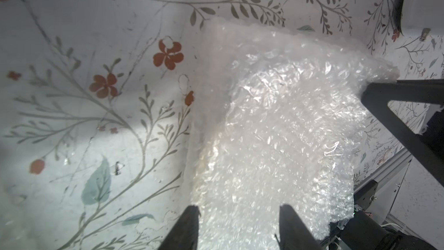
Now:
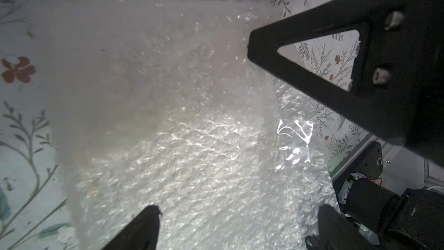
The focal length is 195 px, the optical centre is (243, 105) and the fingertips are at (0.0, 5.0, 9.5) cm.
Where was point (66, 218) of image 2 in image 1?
[151, 210]
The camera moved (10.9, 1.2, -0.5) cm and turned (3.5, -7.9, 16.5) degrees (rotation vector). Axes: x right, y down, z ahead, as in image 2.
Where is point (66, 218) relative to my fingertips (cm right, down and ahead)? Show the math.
Same point in image 1: (151, 210)
Lens distortion: small
Without the rotation = (151, 210) rotated by (-3.5, 7.9, -16.5) degrees = (213, 239)
Parallax in x = 213 − 66 = 147 px
Pixels from centre = 213 − 243 = -30 px
Depth = (focal length × move right − pixels from centre × move ahead) ÷ parallax = (195 × 10.9 − (-30) × (-0.5)) ÷ 147 = (2125.5 − 15) ÷ 147 = 2110.5 ÷ 147 = 14.4 cm
Right of the camera ≈ -13.2 cm
Down from the camera ≈ 7.9 cm
Offset = (right, down, depth) − fingertips = (-13.2, 7.9, 14.4) − (0.0, 5.0, 9.5) = (-13.2, 2.9, 4.9) cm
If I closed now, would that point be between the fingertips? no
